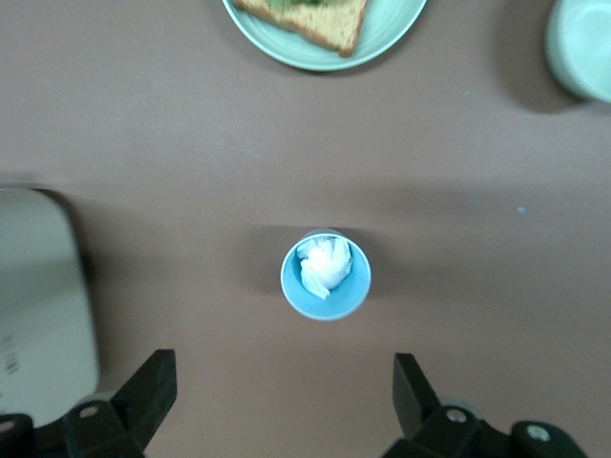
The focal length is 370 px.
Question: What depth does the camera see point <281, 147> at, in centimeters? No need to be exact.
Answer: 37cm, roughly.

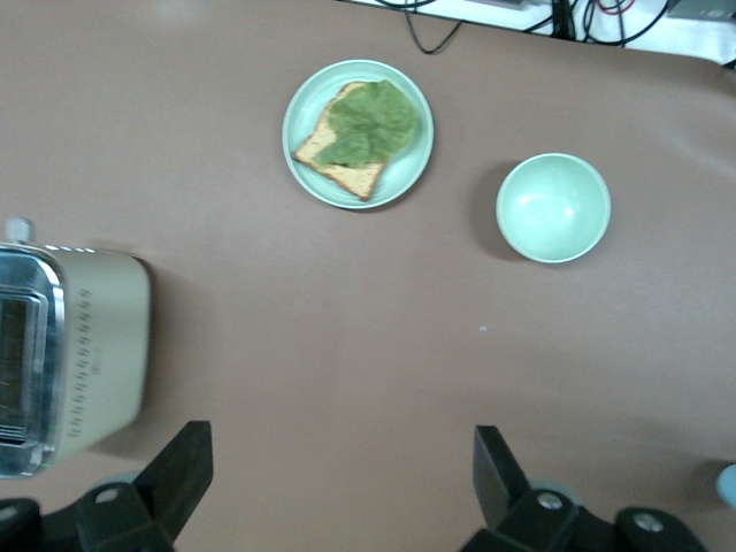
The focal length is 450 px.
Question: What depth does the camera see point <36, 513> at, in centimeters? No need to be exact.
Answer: 10cm, roughly.

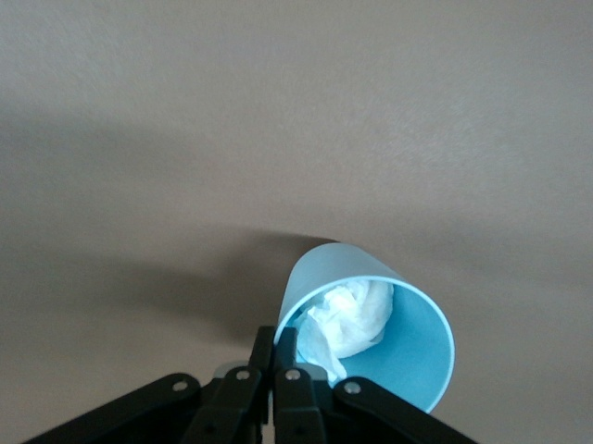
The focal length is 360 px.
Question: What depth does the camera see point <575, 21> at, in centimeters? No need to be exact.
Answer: 20cm, roughly.

